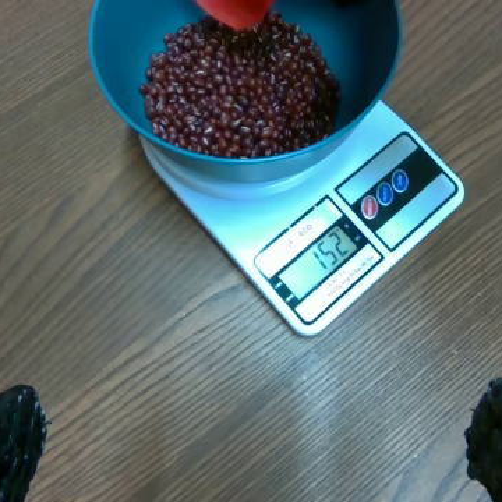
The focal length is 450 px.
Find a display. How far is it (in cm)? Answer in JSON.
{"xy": [314, 265], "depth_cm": 28.9}
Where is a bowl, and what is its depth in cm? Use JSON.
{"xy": [354, 28], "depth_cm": 28.4}
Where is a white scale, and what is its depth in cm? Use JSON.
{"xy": [317, 229], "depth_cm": 29.3}
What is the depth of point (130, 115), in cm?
25.1
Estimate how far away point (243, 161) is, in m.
0.216
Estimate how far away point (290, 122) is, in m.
0.278
